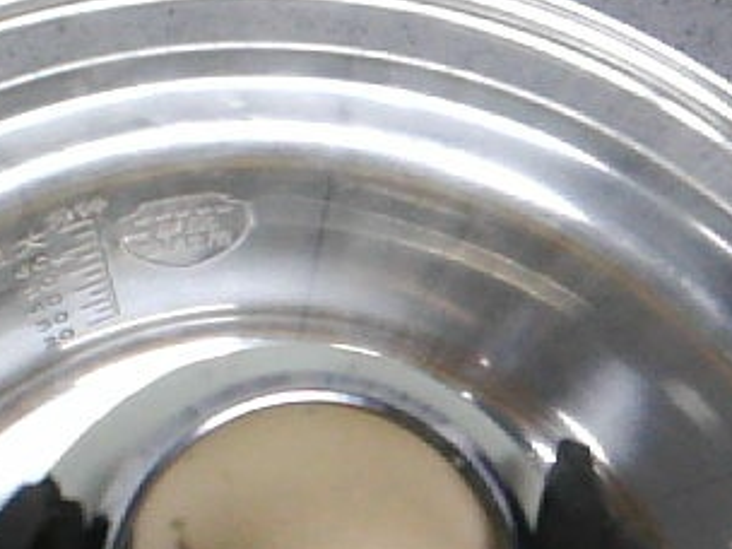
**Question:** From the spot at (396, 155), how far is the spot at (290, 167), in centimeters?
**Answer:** Somewhere around 2.2 cm.

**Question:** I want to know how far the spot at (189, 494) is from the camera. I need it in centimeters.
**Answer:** Somewhere near 11.1 cm.

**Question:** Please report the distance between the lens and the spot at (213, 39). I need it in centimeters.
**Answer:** I'd say 23.1 cm.

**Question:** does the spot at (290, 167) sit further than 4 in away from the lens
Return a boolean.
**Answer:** true

